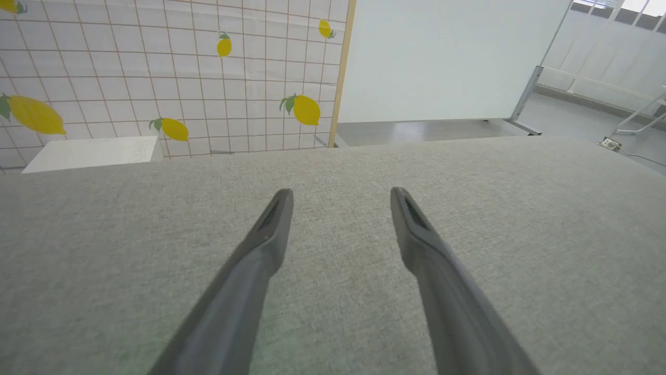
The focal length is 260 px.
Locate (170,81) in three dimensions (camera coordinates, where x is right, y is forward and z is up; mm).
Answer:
(-354, 558, 216)

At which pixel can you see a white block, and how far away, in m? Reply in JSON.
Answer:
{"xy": [88, 153], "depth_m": 0.523}

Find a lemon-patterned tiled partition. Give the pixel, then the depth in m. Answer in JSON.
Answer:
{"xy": [155, 78], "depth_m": 0.543}

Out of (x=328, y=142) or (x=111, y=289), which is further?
(x=328, y=142)

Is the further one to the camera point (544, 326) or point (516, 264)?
point (516, 264)

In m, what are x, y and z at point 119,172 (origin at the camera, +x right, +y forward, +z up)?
(-0.159, 0.188, 0.005)

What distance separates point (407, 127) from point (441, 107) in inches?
6.76

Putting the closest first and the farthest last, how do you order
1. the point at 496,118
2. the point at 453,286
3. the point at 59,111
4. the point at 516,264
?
the point at 453,286, the point at 516,264, the point at 59,111, the point at 496,118

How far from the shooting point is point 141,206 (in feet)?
0.518

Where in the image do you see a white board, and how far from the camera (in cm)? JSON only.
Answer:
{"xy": [442, 58], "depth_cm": 99.0}

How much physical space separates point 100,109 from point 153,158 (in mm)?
151

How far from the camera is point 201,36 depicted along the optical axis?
53.2 cm

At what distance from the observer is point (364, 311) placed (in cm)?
10.8

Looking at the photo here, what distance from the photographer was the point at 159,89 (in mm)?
559

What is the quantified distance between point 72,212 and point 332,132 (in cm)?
67.9

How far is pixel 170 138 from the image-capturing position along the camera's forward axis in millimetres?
628

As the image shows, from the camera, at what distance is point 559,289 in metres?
0.131

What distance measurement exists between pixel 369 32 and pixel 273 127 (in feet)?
1.492

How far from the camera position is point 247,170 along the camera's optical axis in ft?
0.665

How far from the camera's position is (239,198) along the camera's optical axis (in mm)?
174
